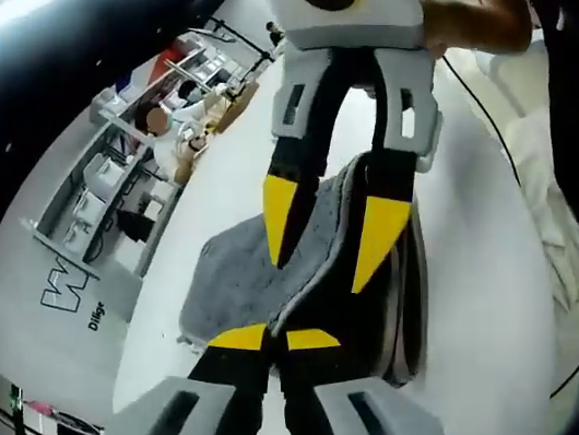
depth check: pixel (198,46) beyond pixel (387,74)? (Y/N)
Y
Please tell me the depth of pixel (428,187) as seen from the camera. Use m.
0.172
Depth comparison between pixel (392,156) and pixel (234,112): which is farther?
pixel (234,112)
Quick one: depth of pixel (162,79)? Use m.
2.543
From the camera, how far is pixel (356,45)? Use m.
0.100
